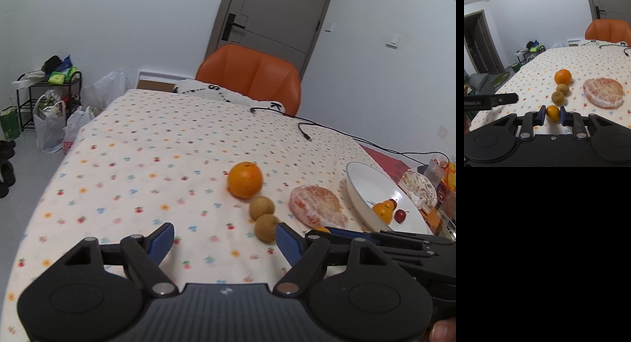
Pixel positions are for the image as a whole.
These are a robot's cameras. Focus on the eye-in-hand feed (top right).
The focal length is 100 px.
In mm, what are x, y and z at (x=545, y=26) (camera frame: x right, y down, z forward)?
(-47, -1095, 1626)

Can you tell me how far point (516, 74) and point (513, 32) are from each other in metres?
2.111

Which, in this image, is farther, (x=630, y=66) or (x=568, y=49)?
(x=568, y=49)

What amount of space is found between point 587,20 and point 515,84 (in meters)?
1.615

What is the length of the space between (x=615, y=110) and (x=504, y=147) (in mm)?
173

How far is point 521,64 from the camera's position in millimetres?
2193

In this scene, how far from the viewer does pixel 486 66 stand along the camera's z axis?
2.826 meters

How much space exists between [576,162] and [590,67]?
28.0cm

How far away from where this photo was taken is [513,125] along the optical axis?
0.251 feet

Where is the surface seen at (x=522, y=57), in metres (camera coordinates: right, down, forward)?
(-0.583, -0.601, 2.131)

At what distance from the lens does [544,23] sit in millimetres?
1591

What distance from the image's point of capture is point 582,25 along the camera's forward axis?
1348 millimetres

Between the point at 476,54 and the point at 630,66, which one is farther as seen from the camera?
the point at 476,54

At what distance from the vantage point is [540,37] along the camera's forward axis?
5.951ft

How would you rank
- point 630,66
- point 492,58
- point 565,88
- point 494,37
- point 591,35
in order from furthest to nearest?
point 492,58, point 494,37, point 591,35, point 630,66, point 565,88

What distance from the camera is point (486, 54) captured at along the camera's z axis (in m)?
2.440

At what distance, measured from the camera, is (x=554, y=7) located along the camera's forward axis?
51.97 inches
